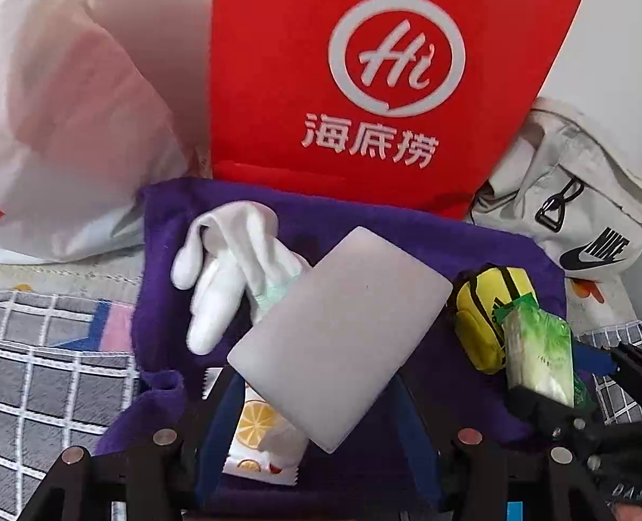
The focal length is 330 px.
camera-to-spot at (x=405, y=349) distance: 112 mm
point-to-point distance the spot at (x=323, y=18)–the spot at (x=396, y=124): 89 mm
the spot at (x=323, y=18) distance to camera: 148 mm
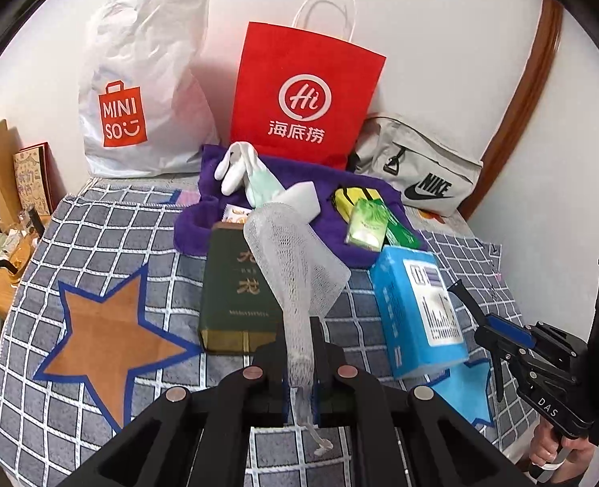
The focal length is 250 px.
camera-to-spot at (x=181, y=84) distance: 255 mm
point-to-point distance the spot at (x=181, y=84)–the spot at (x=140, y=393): 364 mm
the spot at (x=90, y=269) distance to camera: 220 mm
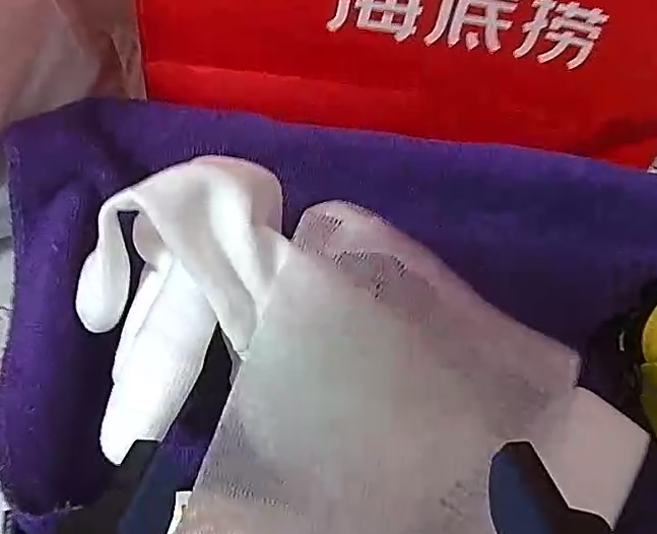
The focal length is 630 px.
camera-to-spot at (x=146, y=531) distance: 94 mm
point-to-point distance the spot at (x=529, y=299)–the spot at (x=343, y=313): 110 mm
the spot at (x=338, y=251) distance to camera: 166 mm
